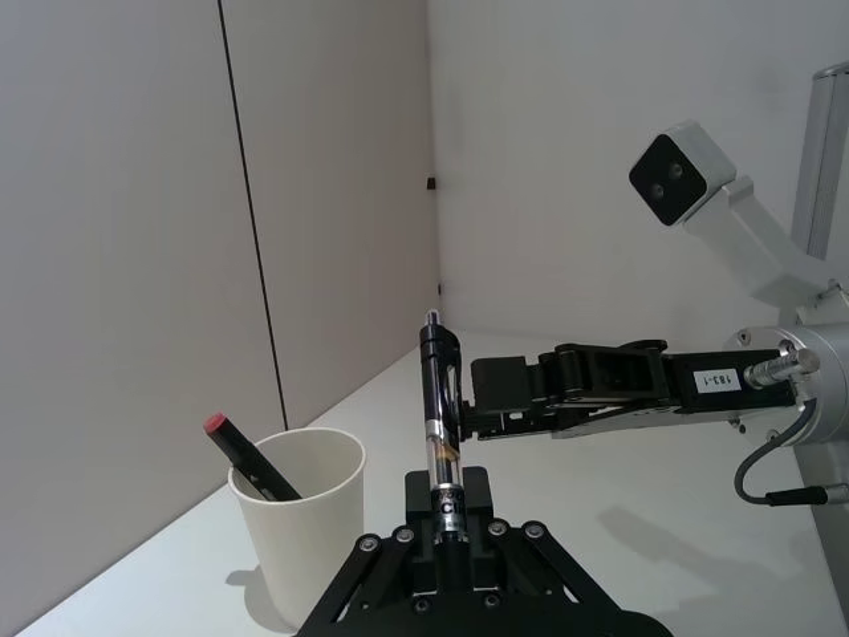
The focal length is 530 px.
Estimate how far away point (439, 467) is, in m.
0.156
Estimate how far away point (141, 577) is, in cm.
40.3
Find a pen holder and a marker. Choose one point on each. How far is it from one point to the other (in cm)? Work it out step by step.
Pen holder: at (305, 536), depth ≈ 31.6 cm
Marker: at (246, 458), depth ≈ 33.6 cm
Offset across the image ≈ 6.0 cm
Depth offset = 33.6 - 31.6 = 2.0 cm
Total distance = √(offset across the image² + depth offset²) = √(6.0² + 2.0²) = 6.3 cm
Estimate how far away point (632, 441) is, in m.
0.569
